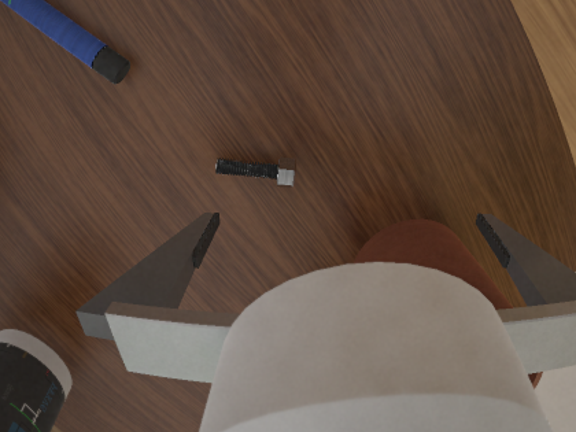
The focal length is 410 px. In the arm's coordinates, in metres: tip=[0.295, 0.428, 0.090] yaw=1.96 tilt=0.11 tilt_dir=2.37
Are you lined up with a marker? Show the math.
Marker: at (39, 13)
Spot straight below the gripper: (338, 185)
Gap right in the picture ≈ -0.139 m
Gap up in the picture ≈ 0.091 m
Picture right, in the arm's axes = (cos(yaw), sin(yaw)) = (cos(1.96), sin(1.96)) = (-0.379, 0.925)
Picture up, in the arm's axes = (-sin(yaw), cos(yaw)) = (-0.925, -0.379)
Move = gap right × picture right + gap up × picture up = -0.139 × (-0.379, 0.925) + 0.091 × (-0.925, -0.379) = (-0.031, -0.163) m
Goal = tip + move = (0.295, 0.428) + (-0.031, -0.163) = (0.264, 0.265) m
Length of the move = √((-0.031)² + (-0.163)²) = 0.166 m
Lined up (within 0.02 m)? 0.166 ≥ 0.02, so no
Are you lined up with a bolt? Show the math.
Bolt: at (244, 166)
Spot straight below the gripper: (338, 185)
Gap right in the picture ≈ -0.044 m
Gap up in the picture ≈ 0.014 m
Picture right, in the arm's axes = (cos(yaw), sin(yaw)) = (cos(1.96), sin(1.96)) = (-0.379, 0.925)
Picture up, in the arm's axes = (-sin(yaw), cos(yaw)) = (-0.925, -0.379)
Move = gap right × picture right + gap up × picture up = -0.044 × (-0.379, 0.925) + 0.014 × (-0.925, -0.379) = (0.004, -0.046) m
Goal = tip + move = (0.295, 0.428) + (0.004, -0.046) = (0.299, 0.382) m
Length of the move = √(0.004² + (-0.046)²) = 0.046 m
Lined up (within 0.02 m)? 0.046 ≥ 0.02, so no
